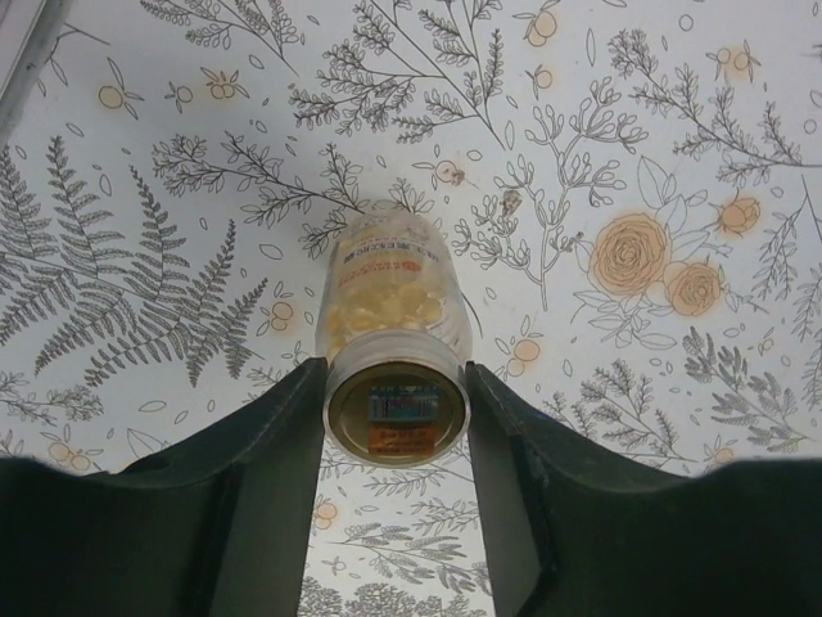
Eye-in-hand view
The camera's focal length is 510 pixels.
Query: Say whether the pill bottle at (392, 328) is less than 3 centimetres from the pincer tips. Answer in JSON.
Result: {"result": true}
